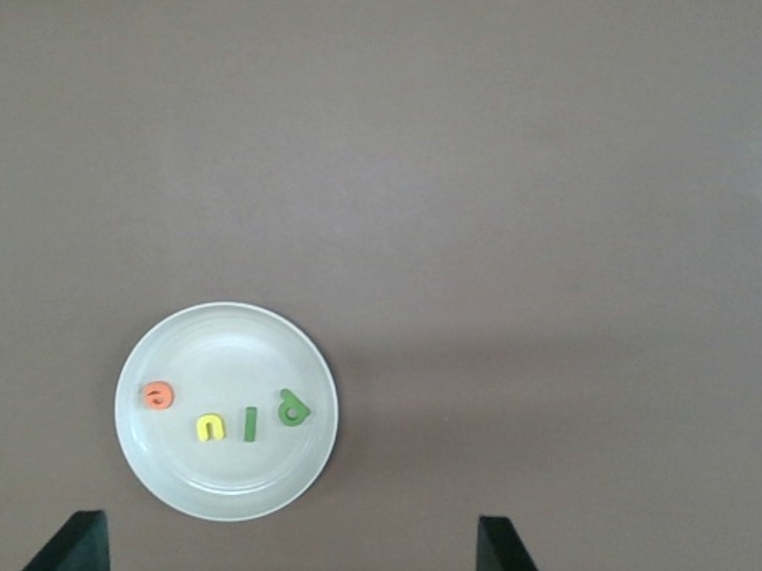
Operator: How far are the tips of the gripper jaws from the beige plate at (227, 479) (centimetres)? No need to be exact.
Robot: 44 cm
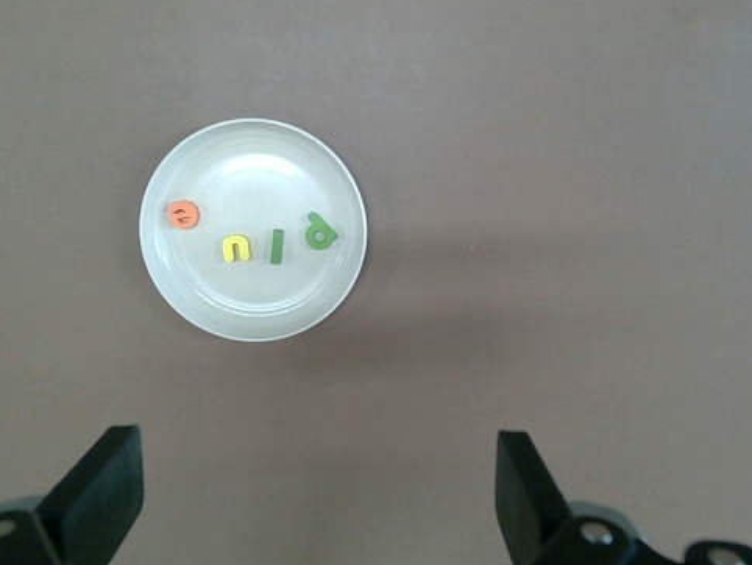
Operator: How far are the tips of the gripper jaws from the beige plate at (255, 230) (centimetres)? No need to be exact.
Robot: 40 cm
